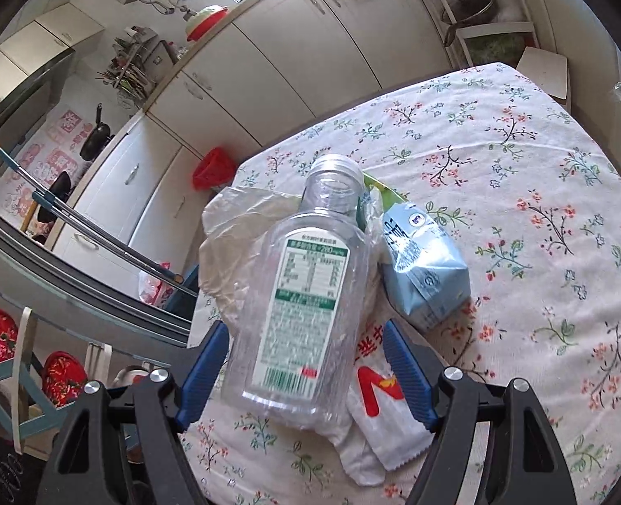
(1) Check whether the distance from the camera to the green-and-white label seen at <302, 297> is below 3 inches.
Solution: No.
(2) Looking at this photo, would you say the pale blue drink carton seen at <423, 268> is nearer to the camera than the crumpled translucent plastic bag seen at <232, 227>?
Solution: Yes.
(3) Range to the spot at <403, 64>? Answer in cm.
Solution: 82.6
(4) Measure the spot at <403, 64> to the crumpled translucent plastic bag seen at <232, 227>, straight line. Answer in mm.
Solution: 1136
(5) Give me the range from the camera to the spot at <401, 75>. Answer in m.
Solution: 0.880
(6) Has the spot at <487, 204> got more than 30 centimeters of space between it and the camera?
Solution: No.
